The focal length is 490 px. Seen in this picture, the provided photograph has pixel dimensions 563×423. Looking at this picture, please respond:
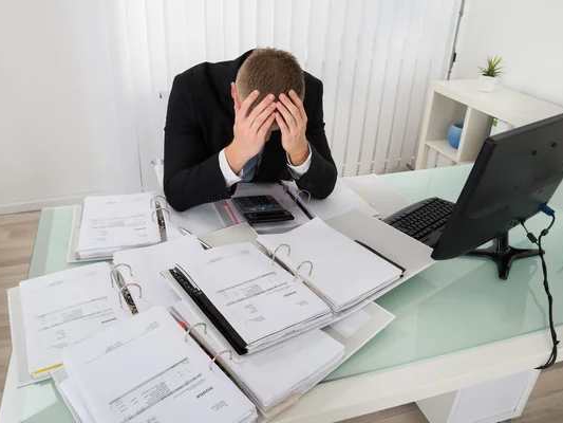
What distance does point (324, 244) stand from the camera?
1.18 m

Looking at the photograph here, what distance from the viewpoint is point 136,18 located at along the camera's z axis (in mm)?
2432

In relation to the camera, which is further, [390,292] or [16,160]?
[16,160]

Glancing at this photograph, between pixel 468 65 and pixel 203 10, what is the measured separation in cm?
166

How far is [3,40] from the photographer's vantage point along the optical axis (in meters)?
2.42

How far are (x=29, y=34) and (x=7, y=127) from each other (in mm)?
510

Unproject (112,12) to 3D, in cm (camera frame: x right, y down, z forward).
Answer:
(-83, -98, 240)

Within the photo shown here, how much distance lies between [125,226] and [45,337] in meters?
0.40

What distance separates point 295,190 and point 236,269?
20.7 inches

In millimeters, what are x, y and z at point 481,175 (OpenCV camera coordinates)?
(392, -72, 973)

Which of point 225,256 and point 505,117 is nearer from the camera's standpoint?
point 225,256

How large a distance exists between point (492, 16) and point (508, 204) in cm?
214

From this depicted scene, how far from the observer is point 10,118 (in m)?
2.59

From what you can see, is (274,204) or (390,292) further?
(274,204)

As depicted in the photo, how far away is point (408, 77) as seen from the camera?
3089 mm

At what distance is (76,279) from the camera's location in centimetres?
106

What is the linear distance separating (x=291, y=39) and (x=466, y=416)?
2033mm

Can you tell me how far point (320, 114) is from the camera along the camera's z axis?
1.74 metres

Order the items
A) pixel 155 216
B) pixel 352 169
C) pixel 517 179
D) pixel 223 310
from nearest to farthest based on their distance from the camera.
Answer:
pixel 223 310 → pixel 517 179 → pixel 155 216 → pixel 352 169

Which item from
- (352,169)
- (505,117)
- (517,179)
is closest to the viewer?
(517,179)

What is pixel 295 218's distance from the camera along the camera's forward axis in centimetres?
137

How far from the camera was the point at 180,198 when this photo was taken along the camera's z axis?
1362 mm

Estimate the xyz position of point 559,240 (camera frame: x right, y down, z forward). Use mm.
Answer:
(764, 80, 1369)
